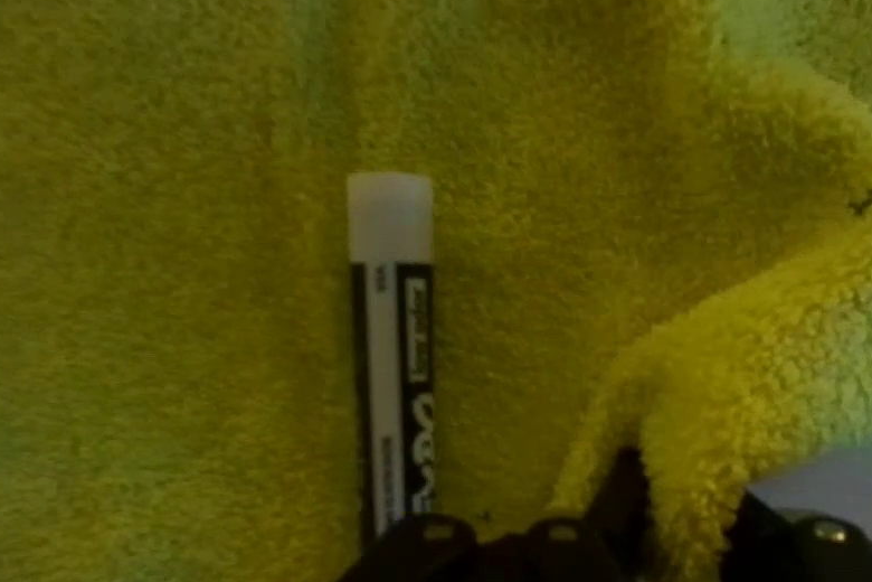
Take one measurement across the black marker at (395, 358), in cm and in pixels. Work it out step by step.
True size: about 1.5 cm
Edges: (362, 359), (430, 358)
Size in the image = sqrt((430 - 362)^2 + (359 - 358)^2) = 68 px
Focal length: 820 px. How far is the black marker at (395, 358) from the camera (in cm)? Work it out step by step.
Depth = focal length * true size / size in the image = 820 * 1.5 / 68 = 18.1 cm
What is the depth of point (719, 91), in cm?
17.0
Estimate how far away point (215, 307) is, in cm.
19.3
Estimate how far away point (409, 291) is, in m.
0.175
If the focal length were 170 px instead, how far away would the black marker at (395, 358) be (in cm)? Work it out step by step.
Depth = focal length * true size / size in the image = 170 * 1.5 / 68 = 3.8 cm
